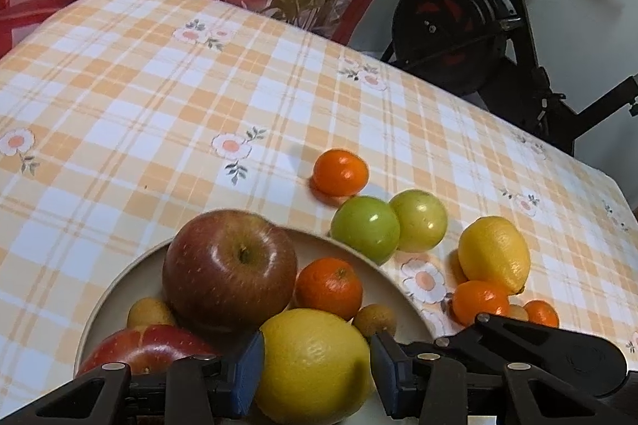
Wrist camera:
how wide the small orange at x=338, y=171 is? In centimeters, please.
approx. 4.1 centimeters
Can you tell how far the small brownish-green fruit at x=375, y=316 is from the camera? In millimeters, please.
approx. 225 millimeters
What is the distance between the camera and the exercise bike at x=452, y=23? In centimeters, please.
approx. 123.5 centimeters
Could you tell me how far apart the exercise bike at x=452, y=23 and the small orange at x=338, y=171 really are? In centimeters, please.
approx. 125.9 centimeters
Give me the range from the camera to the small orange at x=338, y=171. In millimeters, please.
approx. 294 millimeters
